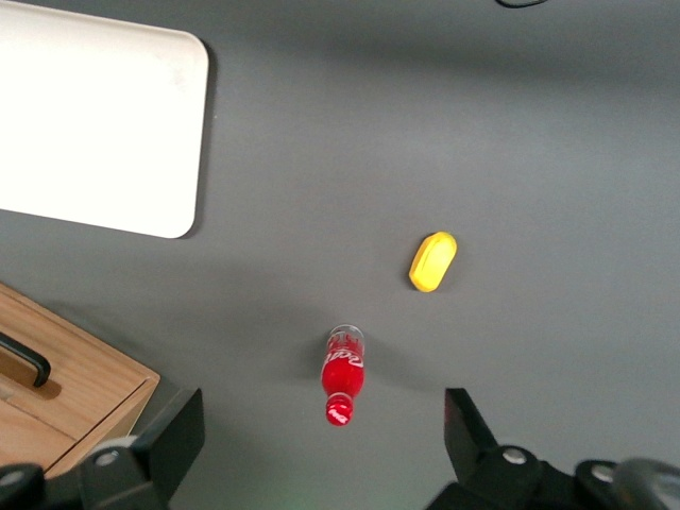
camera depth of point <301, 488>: 65.2 cm
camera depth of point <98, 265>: 58.4 cm
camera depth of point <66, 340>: 56.6 cm
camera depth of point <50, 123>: 54.3 cm
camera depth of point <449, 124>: 53.3 cm
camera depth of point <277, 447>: 63.8 cm
